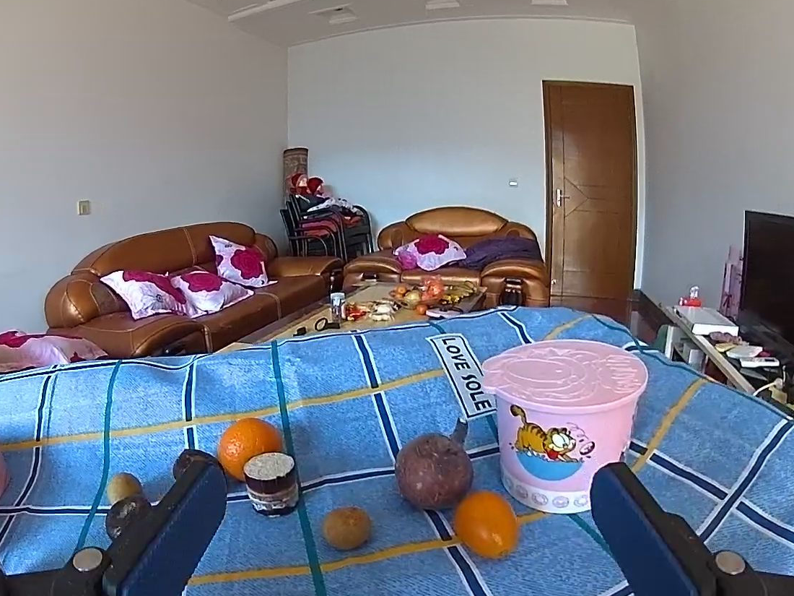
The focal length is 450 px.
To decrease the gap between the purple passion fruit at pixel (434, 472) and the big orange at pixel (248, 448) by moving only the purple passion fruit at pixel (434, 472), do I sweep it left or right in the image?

left

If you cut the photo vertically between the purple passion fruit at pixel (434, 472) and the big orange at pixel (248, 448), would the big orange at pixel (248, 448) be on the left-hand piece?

yes

